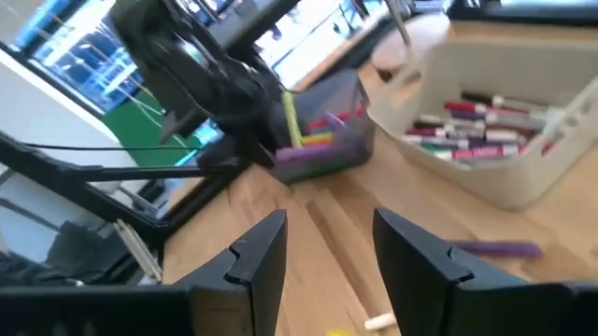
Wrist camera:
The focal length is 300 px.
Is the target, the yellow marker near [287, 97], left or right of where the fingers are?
left
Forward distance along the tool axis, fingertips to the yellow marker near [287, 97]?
43 centimetres
